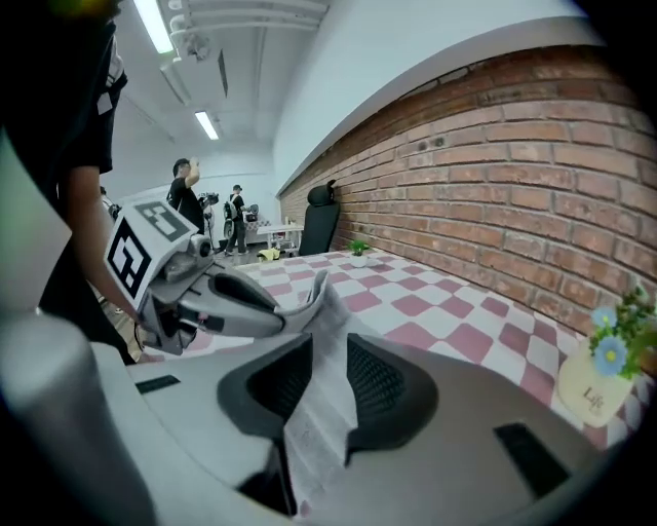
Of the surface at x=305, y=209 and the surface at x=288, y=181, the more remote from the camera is the surface at x=288, y=181.
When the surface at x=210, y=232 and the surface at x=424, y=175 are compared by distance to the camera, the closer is the surface at x=424, y=175.
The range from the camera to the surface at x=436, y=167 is 0.43 metres.
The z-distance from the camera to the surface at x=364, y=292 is 0.38 metres.
